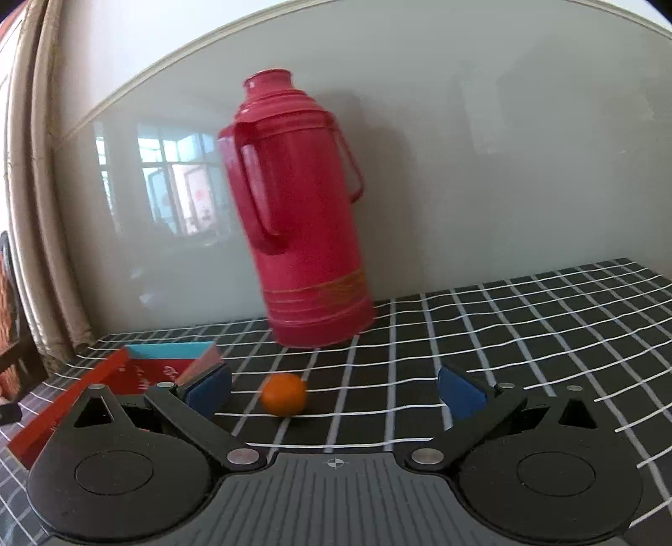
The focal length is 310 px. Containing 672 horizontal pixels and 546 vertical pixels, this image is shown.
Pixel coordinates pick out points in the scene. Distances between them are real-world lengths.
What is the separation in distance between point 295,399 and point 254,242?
175 mm

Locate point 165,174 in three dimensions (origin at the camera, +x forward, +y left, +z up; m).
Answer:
(0.521, 0.327, 0.223)

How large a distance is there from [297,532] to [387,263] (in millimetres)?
476

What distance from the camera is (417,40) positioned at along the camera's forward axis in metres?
0.38

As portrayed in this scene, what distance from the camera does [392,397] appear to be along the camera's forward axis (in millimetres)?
269

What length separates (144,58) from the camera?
457mm

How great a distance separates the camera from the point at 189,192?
1.716ft

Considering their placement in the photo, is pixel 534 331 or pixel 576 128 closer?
pixel 534 331

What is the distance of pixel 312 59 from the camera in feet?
1.36

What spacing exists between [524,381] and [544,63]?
0.52 metres

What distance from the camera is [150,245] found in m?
0.57

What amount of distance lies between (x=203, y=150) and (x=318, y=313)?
370 mm

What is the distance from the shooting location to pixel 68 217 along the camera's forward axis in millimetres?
598

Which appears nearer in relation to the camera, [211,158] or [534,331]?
[534,331]

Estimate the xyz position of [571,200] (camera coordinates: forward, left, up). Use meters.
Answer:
(0.406, -0.405, 0.153)

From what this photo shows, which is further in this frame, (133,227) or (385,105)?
(133,227)

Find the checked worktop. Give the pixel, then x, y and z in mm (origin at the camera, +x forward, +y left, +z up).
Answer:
[526,318], at (327, -231, -35)

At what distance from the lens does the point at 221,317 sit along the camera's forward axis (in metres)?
0.59

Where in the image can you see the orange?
[284, 395]
